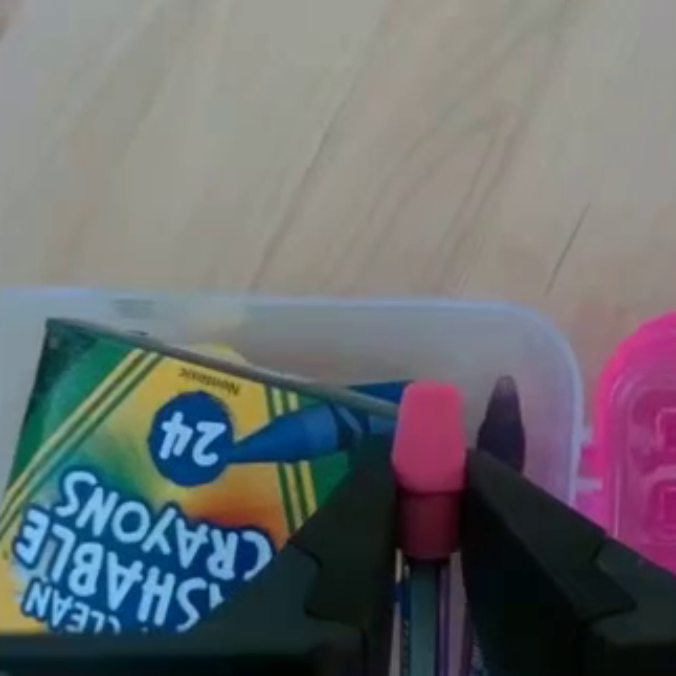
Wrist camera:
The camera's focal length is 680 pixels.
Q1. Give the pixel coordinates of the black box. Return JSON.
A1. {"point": null}

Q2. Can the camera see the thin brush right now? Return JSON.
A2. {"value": false}

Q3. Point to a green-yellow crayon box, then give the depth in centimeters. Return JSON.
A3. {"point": [164, 503], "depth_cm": 11.6}

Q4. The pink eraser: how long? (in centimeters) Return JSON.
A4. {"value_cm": 2.6}

